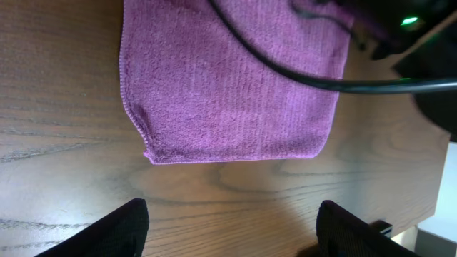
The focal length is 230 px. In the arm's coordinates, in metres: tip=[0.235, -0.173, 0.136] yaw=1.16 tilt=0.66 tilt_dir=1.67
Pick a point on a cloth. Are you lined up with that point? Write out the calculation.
Cloth: at (216, 110)
Spot straight below the gripper: (140, 144)
Offset right in the image ≈ 0.080 m
Offset up in the image ≈ 0.029 m
Image right, in the arm's axes = (cos(yaw), sin(yaw)) = (cos(1.16), sin(1.16)) = (0.399, 0.917)
Image up, in the arm's axes = (-sin(yaw), cos(yaw)) = (-0.917, 0.399)
Move = offset right × image right + offset up × image up = 0.080 × (0.399, 0.917) + 0.029 × (-0.917, 0.399) = (0.005, 0.085) m
New position = tip + move = (0.235, -0.173) + (0.005, 0.085) = (0.240, -0.088) m
Length of the move = √(0.005² + 0.085²) = 0.085 m
Lined up (within 0.02 m)? 0.085 ≥ 0.02, so no
